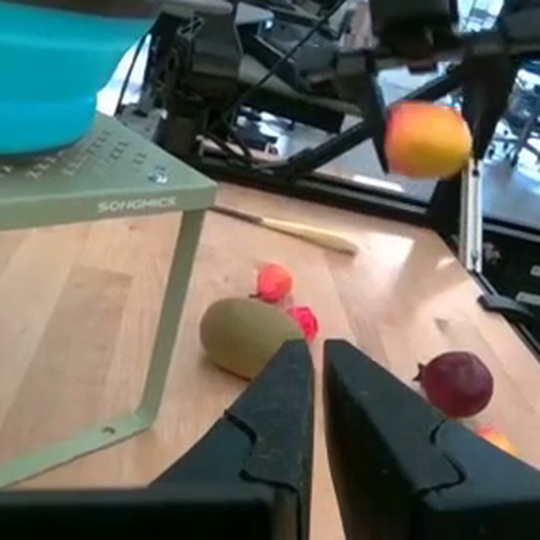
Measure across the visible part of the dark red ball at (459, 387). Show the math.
True size ≈ 4.7 cm
Endpoints: (440, 356), (477, 414)
Size in pixels = √((477 − 440)² + (414 − 356)²) = 69 px
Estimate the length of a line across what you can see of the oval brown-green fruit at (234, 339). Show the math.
True size ≈ 5.6 cm
Endpoints: (209, 360), (273, 308)
Size in pixels = √((273 − 209)² + (360 − 308)²) = 82 px
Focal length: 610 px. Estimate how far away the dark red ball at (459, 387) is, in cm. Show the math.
Depth = focal length × true size / size in pixels = 610 × 4.7 / 69 = 41.6 cm
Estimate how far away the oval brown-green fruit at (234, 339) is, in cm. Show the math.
Depth = focal length × true size / size in pixels = 610 × 5.6 / 82 = 41.7 cm
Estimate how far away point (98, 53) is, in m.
0.219
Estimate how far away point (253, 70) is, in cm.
122.0
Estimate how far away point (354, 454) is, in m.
0.082
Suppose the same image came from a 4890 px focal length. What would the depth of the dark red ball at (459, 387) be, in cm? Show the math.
Depth = focal length × true size / size in pixels = 4890 × 4.7 / 69 = 333.1 cm
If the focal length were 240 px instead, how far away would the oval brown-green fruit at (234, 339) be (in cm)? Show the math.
Depth = focal length × true size / size in pixels = 240 × 5.6 / 82 = 16.4 cm
